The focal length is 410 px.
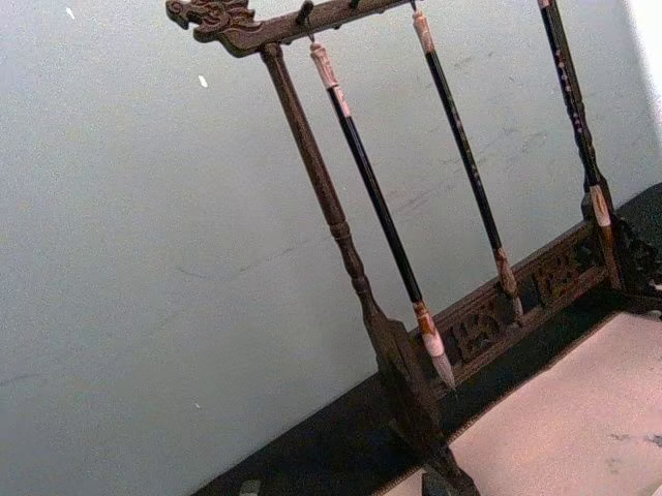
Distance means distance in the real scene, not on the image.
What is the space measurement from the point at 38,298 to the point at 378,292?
318 millimetres

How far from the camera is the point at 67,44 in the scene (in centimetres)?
33.3

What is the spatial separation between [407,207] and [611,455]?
278 millimetres

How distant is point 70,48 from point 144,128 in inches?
3.24

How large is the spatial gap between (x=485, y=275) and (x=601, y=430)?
231mm

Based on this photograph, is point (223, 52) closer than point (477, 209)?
Yes

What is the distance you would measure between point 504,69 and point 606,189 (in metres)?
0.225

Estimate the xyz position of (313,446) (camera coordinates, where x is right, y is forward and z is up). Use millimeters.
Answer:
(-18, 383, -194)

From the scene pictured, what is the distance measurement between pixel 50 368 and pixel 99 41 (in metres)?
0.283

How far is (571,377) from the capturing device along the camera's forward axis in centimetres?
33.1

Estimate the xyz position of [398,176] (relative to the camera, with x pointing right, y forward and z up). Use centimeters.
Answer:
(7.2, 44.7, 7.2)

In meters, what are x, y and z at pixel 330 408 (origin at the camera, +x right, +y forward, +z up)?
(-0.002, 0.420, -0.172)

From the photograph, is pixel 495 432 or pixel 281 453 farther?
pixel 281 453

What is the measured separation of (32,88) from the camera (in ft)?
1.074

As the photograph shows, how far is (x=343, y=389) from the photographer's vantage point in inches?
17.51

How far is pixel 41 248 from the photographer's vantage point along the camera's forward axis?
339 millimetres

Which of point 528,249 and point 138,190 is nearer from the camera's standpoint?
point 138,190

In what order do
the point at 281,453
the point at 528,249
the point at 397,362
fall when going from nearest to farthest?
the point at 397,362
the point at 281,453
the point at 528,249

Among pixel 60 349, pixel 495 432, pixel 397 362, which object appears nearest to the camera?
pixel 397 362

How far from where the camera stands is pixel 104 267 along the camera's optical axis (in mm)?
357

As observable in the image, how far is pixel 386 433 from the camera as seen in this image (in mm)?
367

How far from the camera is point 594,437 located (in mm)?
285

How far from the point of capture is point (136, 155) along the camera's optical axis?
35.7 centimetres
